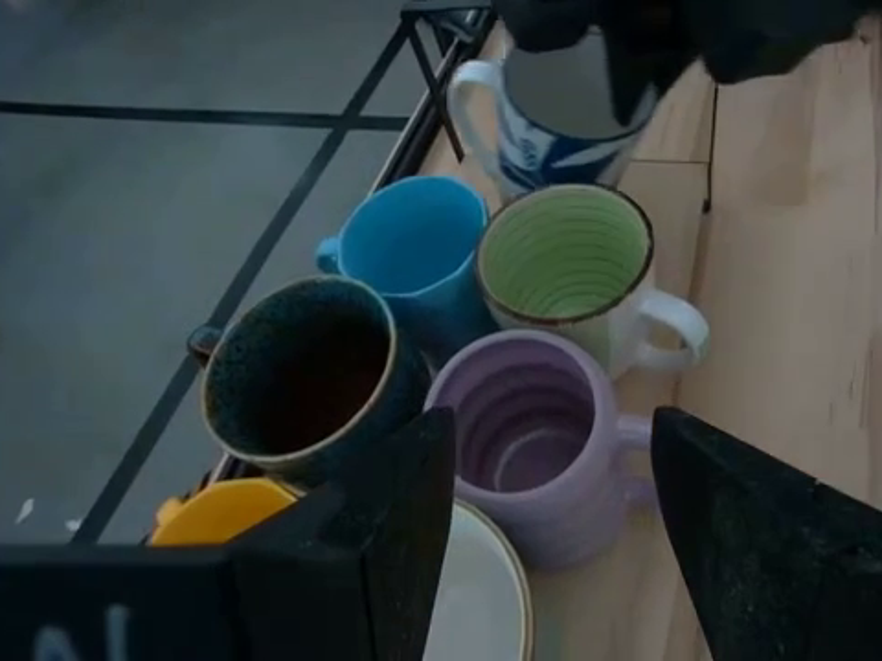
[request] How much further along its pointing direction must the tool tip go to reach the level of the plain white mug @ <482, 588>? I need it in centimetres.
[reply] 6.9
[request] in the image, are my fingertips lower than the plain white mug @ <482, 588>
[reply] Nope.
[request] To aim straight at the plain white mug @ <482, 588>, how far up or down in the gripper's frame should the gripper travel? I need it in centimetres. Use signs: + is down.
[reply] 9.9
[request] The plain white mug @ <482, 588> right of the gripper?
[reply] Nope.
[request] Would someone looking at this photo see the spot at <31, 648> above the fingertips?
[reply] Nope.
